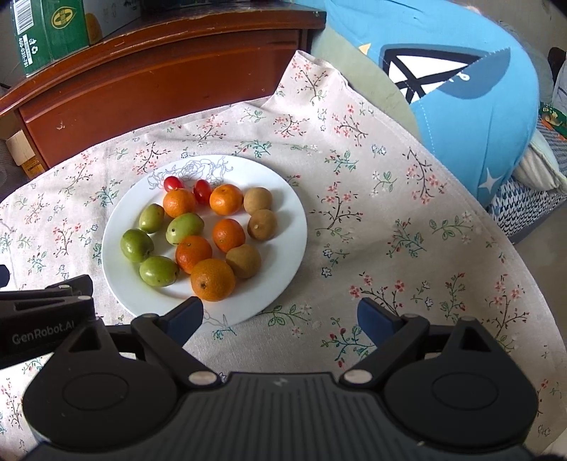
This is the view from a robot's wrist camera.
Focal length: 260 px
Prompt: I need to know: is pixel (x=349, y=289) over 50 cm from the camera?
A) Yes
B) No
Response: B

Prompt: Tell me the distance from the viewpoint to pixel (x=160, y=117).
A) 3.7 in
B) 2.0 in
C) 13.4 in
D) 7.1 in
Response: C

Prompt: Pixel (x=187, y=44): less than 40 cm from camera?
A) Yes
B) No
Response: A

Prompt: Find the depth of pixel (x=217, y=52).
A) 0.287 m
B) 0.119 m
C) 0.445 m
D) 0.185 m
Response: A

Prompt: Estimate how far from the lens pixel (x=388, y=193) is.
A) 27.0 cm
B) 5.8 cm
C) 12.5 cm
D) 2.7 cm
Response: A

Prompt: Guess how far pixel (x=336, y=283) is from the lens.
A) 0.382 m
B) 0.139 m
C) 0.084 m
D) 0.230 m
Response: D

